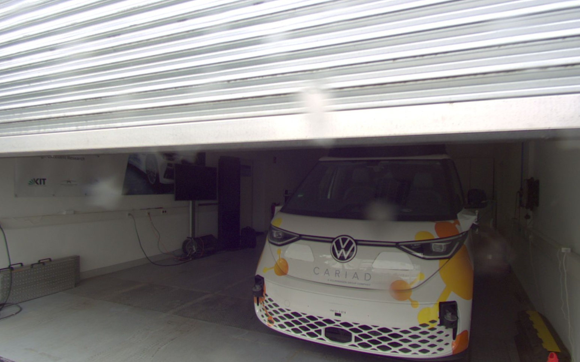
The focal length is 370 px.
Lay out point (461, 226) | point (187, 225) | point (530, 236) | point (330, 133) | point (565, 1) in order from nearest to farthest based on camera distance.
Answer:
point (565, 1), point (330, 133), point (461, 226), point (530, 236), point (187, 225)

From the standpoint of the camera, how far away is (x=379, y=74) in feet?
4.51

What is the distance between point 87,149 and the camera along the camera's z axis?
211 centimetres

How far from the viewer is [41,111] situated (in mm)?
2428

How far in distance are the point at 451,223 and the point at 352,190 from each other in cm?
222

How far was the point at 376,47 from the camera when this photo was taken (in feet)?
4.76

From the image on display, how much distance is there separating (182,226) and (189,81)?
20.4 feet

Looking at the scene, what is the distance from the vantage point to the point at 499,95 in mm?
1357

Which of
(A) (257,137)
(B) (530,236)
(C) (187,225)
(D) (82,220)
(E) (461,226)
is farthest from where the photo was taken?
(C) (187,225)

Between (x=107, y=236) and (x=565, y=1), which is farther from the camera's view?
(x=107, y=236)

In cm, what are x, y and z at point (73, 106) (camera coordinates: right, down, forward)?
(-127, -42, 219)

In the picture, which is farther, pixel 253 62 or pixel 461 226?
pixel 461 226

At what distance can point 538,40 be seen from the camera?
1220 millimetres

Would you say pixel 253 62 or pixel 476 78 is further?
pixel 253 62

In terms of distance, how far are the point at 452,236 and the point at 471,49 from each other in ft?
6.21

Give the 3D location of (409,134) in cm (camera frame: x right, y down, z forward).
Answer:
(45, -17, 142)

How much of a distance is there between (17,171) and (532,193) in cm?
675

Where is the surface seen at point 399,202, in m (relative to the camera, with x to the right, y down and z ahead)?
(0.96, 0.18, 3.29)

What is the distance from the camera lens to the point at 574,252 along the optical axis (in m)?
2.84

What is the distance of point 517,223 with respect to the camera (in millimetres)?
5417

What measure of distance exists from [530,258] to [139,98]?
206 inches

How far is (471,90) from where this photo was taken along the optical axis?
1.26 m

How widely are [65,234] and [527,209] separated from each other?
6.66 m
